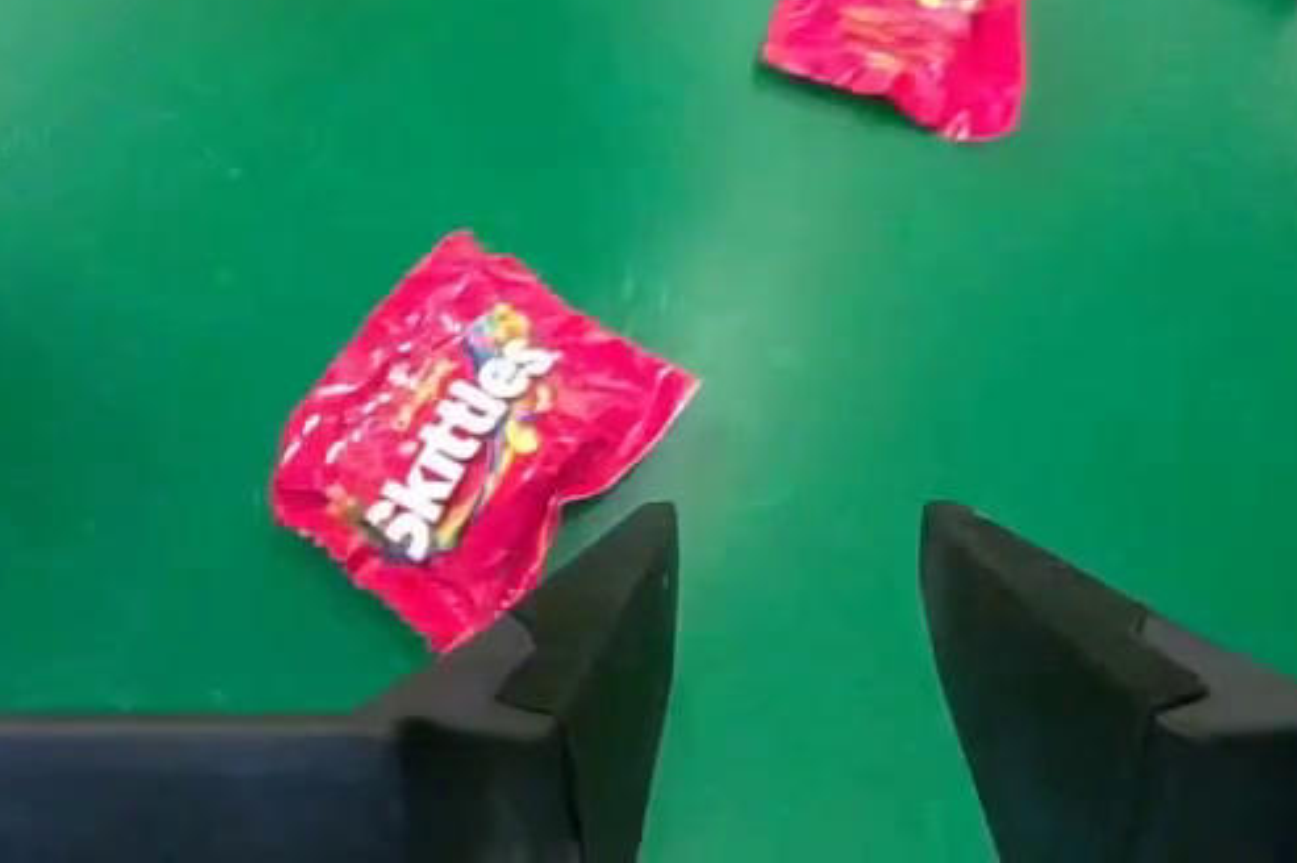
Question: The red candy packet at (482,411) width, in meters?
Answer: 0.076 m.

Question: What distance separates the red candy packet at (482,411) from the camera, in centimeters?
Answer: 19.2 cm.

